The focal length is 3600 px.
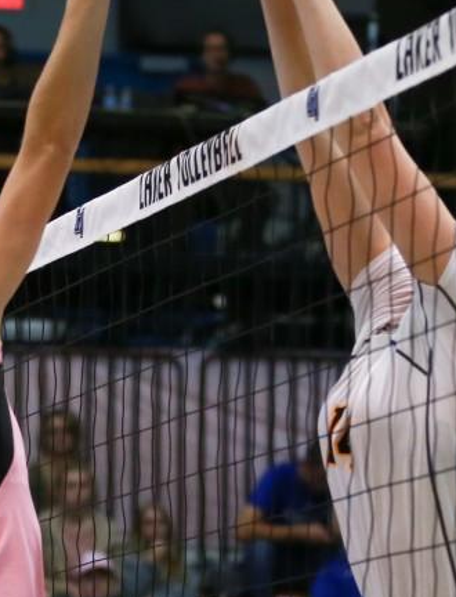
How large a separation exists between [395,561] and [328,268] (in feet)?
39.8

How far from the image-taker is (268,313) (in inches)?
744

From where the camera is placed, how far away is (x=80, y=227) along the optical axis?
7.82 metres

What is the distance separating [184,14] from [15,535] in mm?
21919

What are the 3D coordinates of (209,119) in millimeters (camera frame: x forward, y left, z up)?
(19598, 102, 975)

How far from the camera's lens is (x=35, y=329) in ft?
62.5

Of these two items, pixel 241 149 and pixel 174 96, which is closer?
pixel 241 149

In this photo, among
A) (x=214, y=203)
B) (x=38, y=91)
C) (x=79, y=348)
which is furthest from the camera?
(x=214, y=203)

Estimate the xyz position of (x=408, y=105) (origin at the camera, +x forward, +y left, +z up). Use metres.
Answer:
(20.67, -1.03, 1.11)

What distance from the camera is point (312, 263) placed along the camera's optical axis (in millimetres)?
18781

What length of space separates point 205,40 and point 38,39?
315cm

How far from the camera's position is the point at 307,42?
6631mm

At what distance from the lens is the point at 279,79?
711 cm

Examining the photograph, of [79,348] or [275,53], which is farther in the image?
[79,348]

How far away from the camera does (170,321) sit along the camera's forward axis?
19355 mm

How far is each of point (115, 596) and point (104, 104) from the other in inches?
210

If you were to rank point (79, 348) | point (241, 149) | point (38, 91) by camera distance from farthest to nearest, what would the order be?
point (79, 348), point (241, 149), point (38, 91)

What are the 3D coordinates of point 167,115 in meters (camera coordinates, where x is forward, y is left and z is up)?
(19.61, 0.33, 1.00)

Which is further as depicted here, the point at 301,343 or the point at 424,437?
the point at 301,343

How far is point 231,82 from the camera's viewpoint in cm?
2290

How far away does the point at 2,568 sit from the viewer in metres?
5.70

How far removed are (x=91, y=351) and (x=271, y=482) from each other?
7821 mm

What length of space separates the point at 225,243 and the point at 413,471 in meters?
11.3
